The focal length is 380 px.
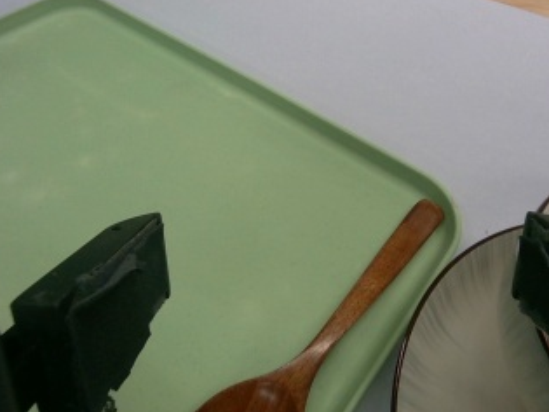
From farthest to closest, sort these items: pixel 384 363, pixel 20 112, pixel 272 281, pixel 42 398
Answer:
pixel 20 112 → pixel 272 281 → pixel 384 363 → pixel 42 398

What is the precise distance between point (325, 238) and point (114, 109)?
0.567 feet

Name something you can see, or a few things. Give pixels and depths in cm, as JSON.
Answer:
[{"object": "wooden spoon", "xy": [349, 302], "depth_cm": 16.9}]

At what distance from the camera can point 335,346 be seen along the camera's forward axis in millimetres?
166

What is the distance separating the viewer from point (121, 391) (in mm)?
166

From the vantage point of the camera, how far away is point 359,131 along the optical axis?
0.800 ft

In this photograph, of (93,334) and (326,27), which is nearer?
(93,334)

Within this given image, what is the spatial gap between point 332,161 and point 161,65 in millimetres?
155

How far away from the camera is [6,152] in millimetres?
251

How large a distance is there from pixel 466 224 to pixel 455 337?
72 millimetres

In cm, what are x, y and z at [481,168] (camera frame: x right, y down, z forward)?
(12.7, -2.3, 22.0)

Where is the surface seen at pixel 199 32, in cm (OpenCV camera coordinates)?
(-6.1, -14.4, 31.9)

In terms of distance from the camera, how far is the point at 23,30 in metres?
0.329

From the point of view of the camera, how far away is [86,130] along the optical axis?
0.258 meters

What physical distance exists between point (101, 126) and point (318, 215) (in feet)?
0.514

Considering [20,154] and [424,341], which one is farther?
[20,154]

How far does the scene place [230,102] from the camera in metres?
0.262

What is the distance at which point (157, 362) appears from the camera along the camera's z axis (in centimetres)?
17.1
